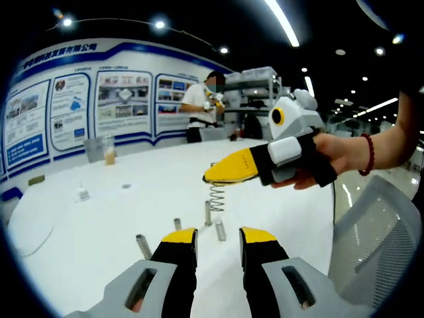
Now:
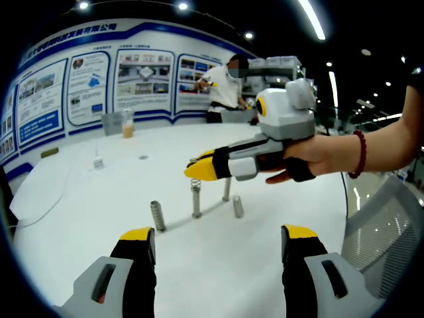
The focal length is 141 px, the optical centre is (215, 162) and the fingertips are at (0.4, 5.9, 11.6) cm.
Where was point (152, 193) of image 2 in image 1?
[138, 224]
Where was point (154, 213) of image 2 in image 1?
[140, 246]
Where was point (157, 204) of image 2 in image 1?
[142, 237]
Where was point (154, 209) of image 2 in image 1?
[139, 242]
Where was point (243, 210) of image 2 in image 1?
[225, 232]
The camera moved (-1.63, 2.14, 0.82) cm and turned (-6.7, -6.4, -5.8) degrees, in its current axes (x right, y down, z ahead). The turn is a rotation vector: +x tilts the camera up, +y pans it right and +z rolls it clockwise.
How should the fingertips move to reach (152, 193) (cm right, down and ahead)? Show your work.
In image 1: (138, 224)
Lens distortion: too large to triangulate
Depth ≈ 28.7 cm
Right of the camera ≈ -14.0 cm
Down from the camera ≈ 6.9 cm
Offset = (right, down, depth) - fingertips = (-14.0, 6.9, 28.7) - (0.4, 5.9, 11.6) = (-14.4, 1.0, 17.1) cm
Would closing now pinch that exact spot? no
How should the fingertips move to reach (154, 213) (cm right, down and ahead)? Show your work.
In image 1: (140, 246)
Lens distortion: too large to triangulate
Depth ≈ 17.7 cm
Right of the camera ≈ -8.7 cm
Down from the camera ≈ 7.3 cm
Offset = (right, down, depth) - fingertips = (-8.7, 7.3, 17.7) - (0.4, 5.9, 11.6) = (-9.1, 1.4, 6.1) cm
Would closing now pinch that exact spot? no
